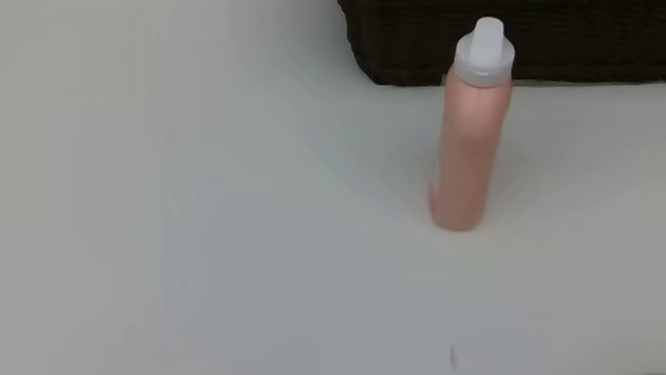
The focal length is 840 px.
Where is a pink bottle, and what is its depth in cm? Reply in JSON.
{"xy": [473, 128], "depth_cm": 40.7}
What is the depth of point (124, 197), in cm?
48.2
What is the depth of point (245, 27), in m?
0.58
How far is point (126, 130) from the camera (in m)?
0.52
